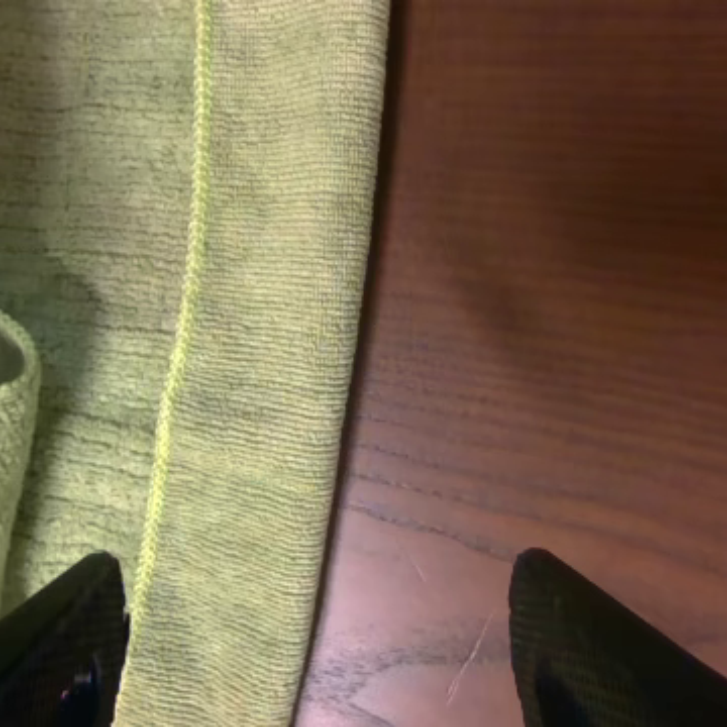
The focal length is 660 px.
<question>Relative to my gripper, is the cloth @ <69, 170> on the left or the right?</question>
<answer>Left.</answer>
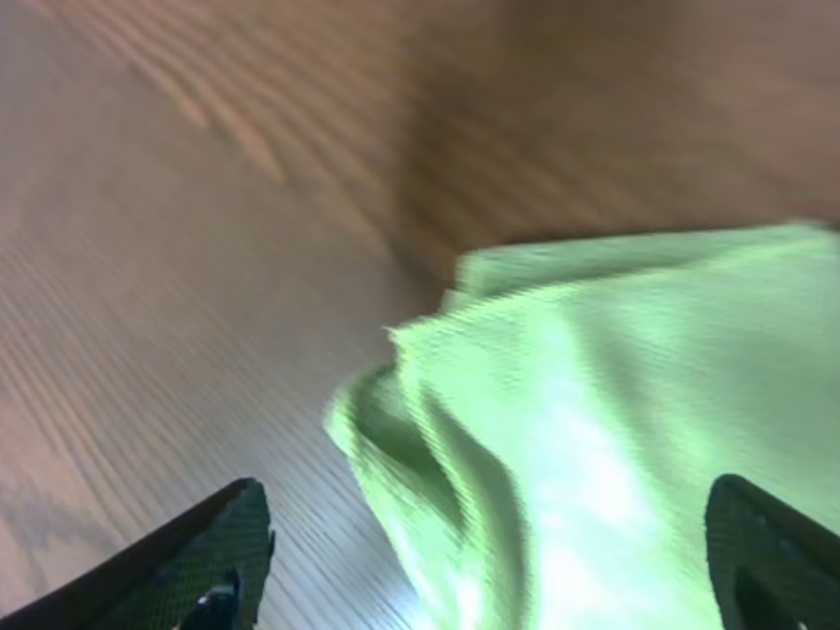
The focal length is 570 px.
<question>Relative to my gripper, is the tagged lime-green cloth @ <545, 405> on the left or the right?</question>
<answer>Right.</answer>
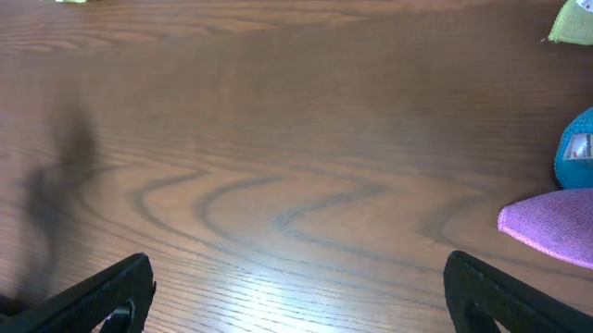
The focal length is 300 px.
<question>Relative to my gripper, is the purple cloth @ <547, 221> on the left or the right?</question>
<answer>Right.</answer>
